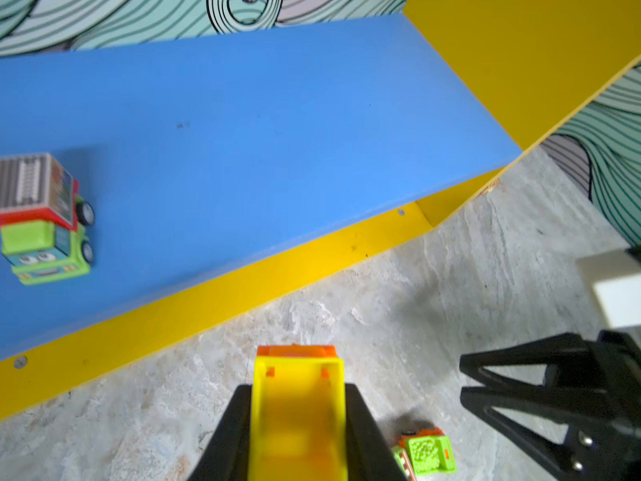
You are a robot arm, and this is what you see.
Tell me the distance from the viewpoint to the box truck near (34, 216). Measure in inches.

The camera is 4.4 inches from the box truck near (34, 216).

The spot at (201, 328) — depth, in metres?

Roughly 0.261 metres from the viewpoint.

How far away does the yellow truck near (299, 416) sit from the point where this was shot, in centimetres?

That's 7.5 centimetres.

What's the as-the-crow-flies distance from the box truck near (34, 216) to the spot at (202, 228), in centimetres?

roughly 7.6 centimetres

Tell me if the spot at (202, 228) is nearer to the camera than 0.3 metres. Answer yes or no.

Yes

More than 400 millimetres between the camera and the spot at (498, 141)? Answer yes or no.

No

